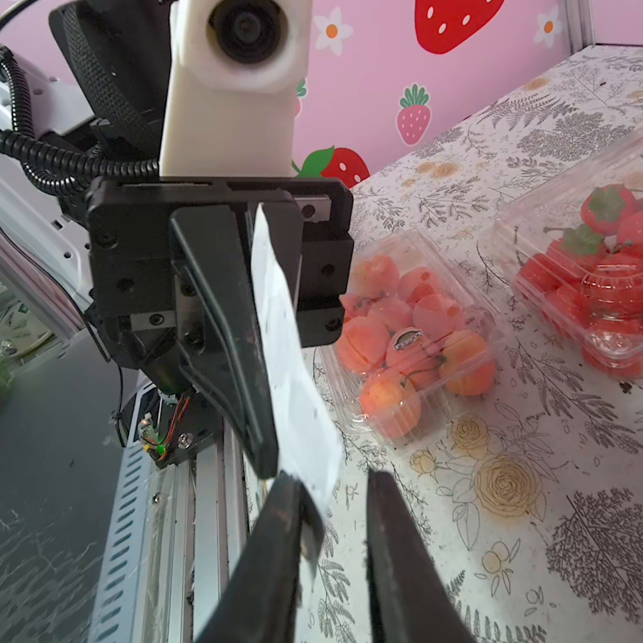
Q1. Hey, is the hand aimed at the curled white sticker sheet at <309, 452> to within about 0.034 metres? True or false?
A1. True

